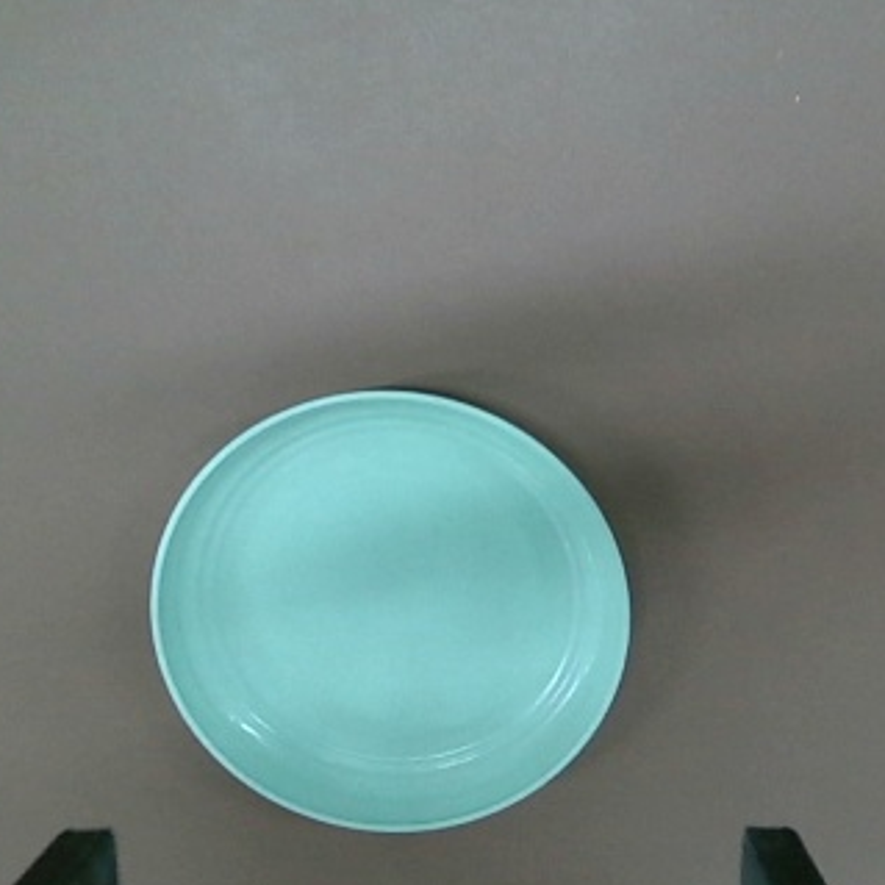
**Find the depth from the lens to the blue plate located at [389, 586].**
18.2 inches

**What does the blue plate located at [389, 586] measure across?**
7.7 inches

